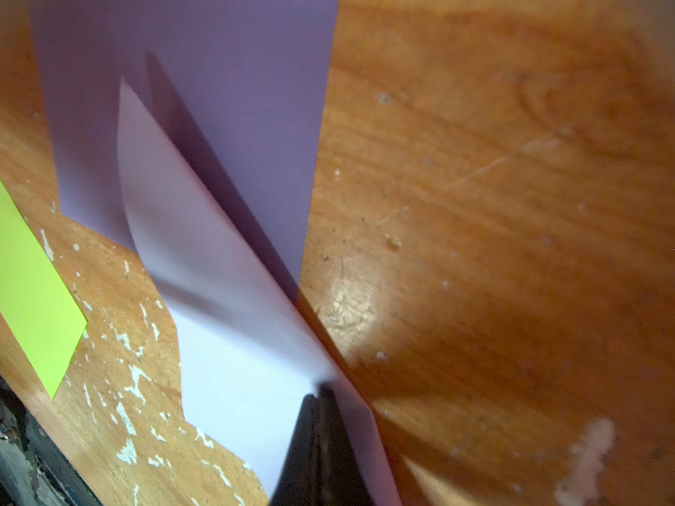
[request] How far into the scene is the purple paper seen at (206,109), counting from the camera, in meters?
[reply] 0.088 m.
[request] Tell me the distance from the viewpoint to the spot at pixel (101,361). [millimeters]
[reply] 172 mm.
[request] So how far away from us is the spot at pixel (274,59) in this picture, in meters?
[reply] 0.075 m.
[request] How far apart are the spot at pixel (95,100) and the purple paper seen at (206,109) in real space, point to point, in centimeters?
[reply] 6.5 cm.
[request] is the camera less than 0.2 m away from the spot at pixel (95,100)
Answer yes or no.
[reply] Yes.
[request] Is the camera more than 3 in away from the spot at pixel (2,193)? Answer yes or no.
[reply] Yes.
